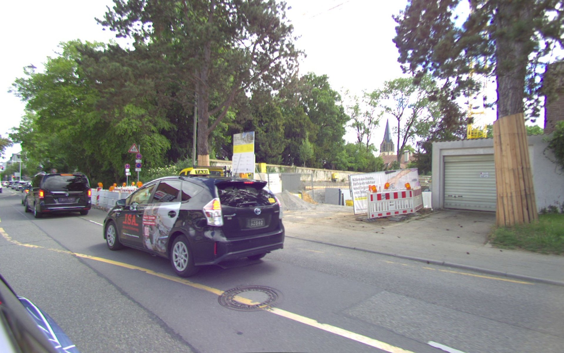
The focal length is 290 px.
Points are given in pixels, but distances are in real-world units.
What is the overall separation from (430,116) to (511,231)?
7662 cm

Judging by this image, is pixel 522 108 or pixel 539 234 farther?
pixel 522 108

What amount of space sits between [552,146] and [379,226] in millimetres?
7264

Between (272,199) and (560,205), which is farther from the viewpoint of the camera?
(560,205)

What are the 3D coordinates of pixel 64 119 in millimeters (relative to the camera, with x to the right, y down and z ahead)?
(-19482, -4955, 26753)

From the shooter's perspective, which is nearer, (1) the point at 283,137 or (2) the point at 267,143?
(2) the point at 267,143

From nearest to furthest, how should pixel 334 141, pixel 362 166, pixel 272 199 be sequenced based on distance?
pixel 272 199
pixel 362 166
pixel 334 141

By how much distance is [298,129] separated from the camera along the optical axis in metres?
47.2

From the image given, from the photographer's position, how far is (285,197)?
4891mm

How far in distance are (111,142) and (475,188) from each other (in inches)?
1089

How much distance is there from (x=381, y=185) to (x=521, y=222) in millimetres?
4543

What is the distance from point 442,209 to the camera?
42.9ft

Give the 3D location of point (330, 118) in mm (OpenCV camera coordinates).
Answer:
(9476, -10006, 53103)

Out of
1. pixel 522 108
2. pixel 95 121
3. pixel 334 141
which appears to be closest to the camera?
pixel 522 108

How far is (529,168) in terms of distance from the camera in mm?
8090

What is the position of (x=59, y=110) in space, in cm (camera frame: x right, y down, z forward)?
(-2091, -604, 2808)

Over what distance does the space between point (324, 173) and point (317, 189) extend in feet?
14.1

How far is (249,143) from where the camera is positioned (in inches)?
726

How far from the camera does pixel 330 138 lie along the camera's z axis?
60.5 m

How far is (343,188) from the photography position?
1688 inches

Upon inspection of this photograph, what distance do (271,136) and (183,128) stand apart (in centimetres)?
1129

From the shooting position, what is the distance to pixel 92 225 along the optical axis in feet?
32.3

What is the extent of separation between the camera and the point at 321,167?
156ft
